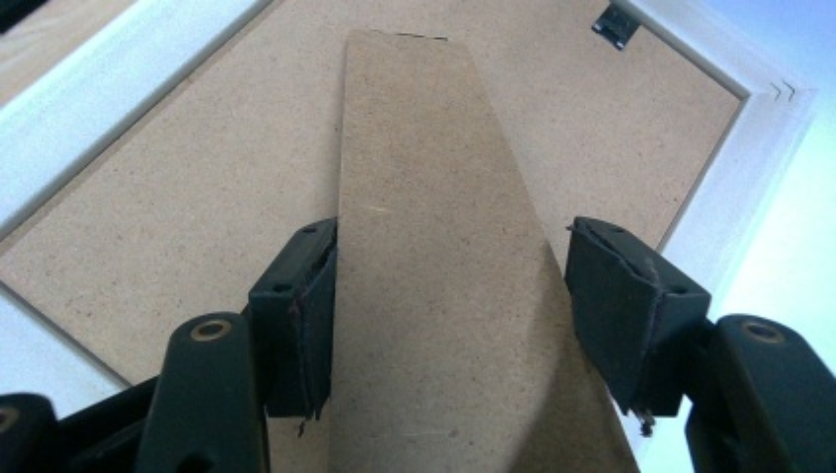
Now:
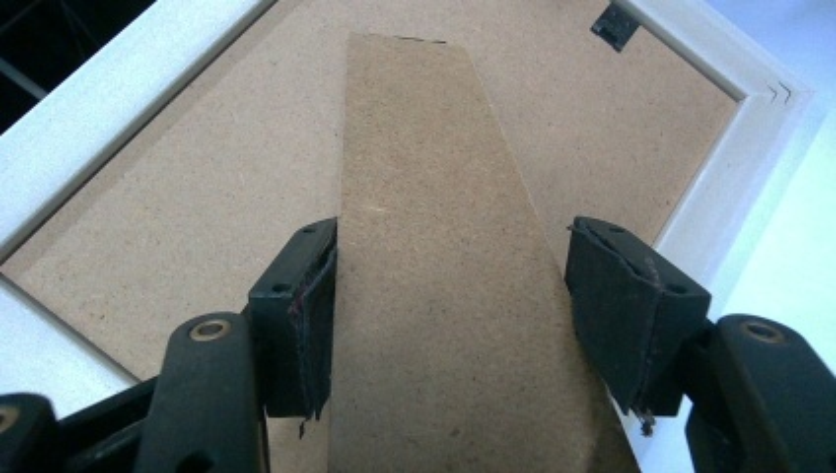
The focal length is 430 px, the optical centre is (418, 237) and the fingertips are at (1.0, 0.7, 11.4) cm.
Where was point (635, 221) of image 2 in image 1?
[643, 218]
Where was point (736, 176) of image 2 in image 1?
[744, 172]
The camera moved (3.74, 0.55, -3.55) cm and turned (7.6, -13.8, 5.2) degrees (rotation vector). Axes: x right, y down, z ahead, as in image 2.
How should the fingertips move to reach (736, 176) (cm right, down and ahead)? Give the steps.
In image 1: (744, 172)
Lens distortion: small
Without the rotation = (744, 172) rotated by (-7.6, 13.8, -5.2) degrees = (932, 179)
Disparity in x = 932 - 736 = 196 px
Pixels from centre = 932 - 418 = 514 px
Depth = (focal length * move right - pixels from centre * move ahead) / disparity = (430 * 3.74 - 514 * (-3.55)) / 196 = (1608.2 - (-1824.7)) / 196 = 3432.9 / 196 = 17.5 cm
Right of the camera: about 13.1 cm
Down from the camera: about -2.5 cm
Offset = (right, down, depth) - fingertips = (13.1, -2.5, 17.5) - (1.0, 0.7, 11.4) = (12.1, -3.2, 6.1) cm
Between the fingers? no
